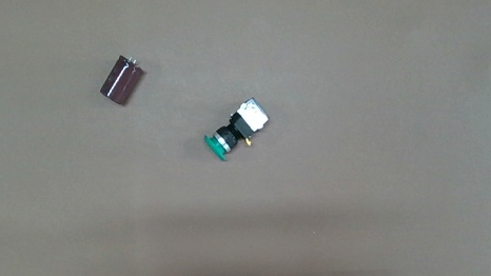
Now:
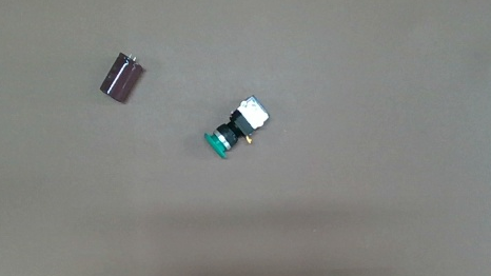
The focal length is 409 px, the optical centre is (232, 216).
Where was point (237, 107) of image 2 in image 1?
[237, 110]
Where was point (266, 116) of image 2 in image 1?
[265, 118]
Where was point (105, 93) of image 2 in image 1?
[106, 95]
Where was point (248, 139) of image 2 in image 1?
[247, 141]
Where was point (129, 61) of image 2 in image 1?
[129, 64]
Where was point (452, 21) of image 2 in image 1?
[451, 24]
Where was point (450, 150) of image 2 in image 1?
[449, 152]
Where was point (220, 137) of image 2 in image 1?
[220, 139]
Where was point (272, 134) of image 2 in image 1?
[271, 136]
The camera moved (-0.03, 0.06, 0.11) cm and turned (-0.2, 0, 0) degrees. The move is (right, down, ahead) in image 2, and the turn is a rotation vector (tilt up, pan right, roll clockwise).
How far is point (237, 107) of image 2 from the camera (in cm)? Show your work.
Match in image 1: (237, 110)
Lens distortion: small
With the camera's turn undone = (237, 110) rotated by (0.2, 0, 0) degrees = (237, 108)
Parallax in y = 108 - 107 = 1 px, too small to triangulate
Estimated depth: about 48.8 cm
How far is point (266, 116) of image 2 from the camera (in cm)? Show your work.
Match in image 1: (265, 118)
Lens distortion: small
With the camera's turn undone = (265, 118) rotated by (0.2, 0, 0) degrees = (265, 116)
Parallax in x = 265 - 266 = -1 px, too small to triangulate
Estimated depth: about 48.7 cm
